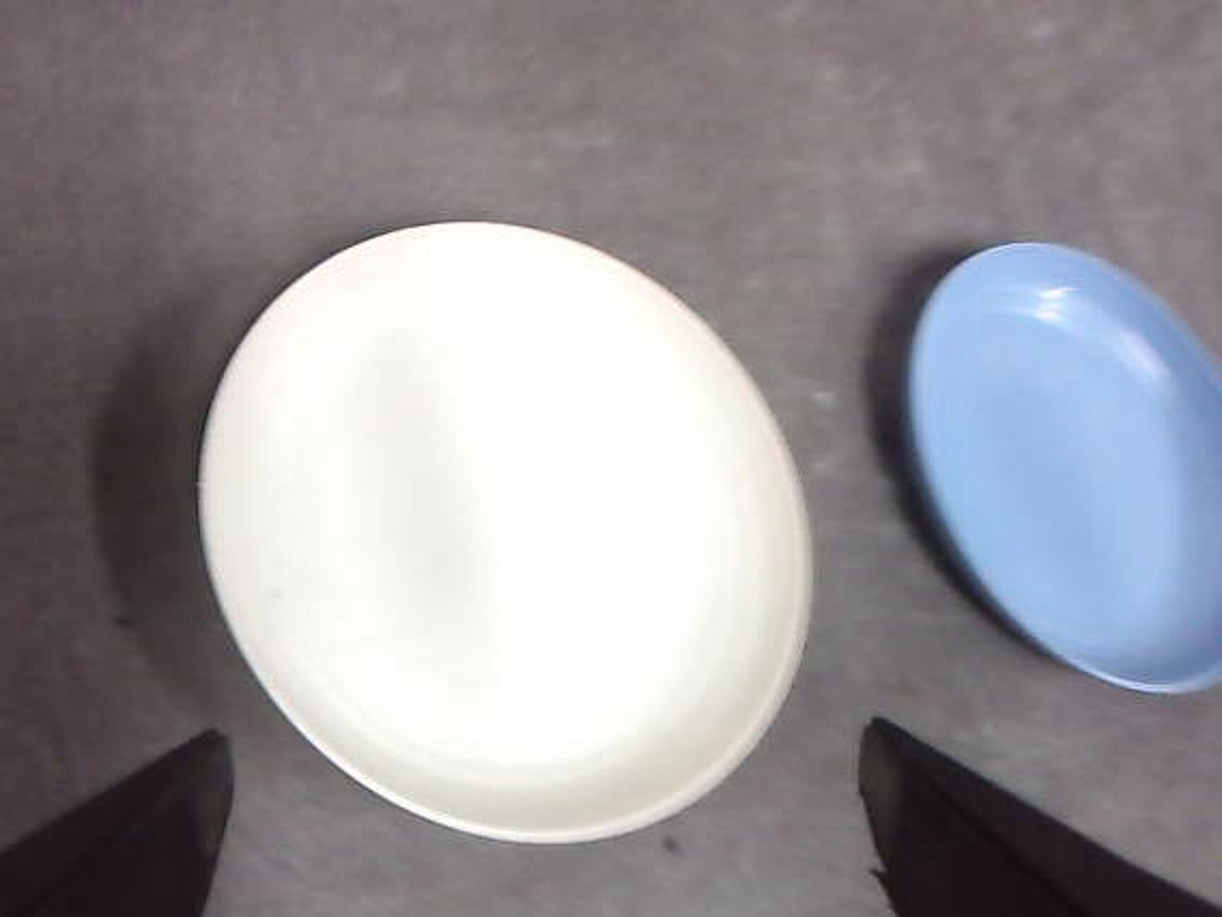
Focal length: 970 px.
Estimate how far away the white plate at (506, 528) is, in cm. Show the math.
Actual span ≈ 20.4 cm
Edges: (320, 266), (694, 800)
Apparent span = √((694 − 320)² + (800 − 266)²) = 652 px
Depth = focal length × actual span / apparent span = 970 × 20.4 / 652 = 30.3 cm
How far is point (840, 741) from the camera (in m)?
0.359
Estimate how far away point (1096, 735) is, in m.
0.402
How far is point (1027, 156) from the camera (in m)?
0.500
